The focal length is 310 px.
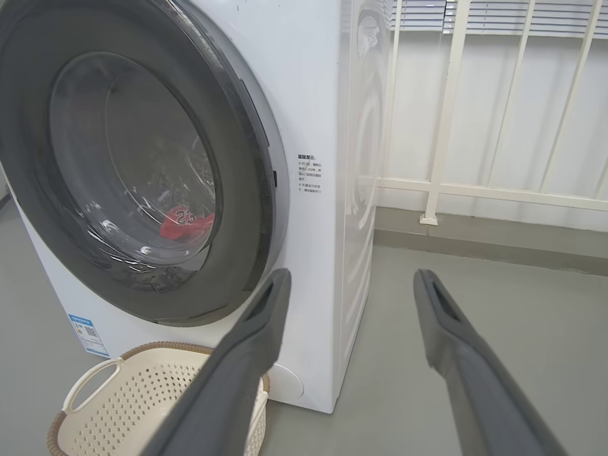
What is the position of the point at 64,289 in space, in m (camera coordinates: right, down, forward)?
(-0.505, 0.132, 0.698)

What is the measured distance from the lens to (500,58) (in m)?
1.12

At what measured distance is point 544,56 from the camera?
105.9 centimetres

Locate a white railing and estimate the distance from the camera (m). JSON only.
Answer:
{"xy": [538, 196], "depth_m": 1.172}

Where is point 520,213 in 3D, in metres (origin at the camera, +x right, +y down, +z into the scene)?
(0.989, -0.071, 1.323)

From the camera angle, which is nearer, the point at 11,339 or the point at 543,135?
the point at 11,339

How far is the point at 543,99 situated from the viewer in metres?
1.10

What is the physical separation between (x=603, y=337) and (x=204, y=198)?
43.44 inches

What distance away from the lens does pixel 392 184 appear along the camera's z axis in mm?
1397

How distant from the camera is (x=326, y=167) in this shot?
0.40 meters

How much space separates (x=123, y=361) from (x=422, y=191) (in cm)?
121.6

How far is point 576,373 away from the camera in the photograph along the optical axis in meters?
0.66

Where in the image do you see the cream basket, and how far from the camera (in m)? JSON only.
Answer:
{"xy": [146, 392], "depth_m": 0.639}

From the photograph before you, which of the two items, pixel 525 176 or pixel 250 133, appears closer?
pixel 250 133

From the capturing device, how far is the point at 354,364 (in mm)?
737

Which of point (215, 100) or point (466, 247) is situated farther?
point (466, 247)

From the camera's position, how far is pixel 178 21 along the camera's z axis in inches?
13.32

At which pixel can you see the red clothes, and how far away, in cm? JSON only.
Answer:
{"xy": [188, 223], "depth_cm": 62.5}

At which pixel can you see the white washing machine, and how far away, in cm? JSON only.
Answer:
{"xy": [317, 94], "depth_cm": 36.9}

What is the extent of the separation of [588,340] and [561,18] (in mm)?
1049

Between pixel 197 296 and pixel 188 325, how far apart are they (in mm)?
67
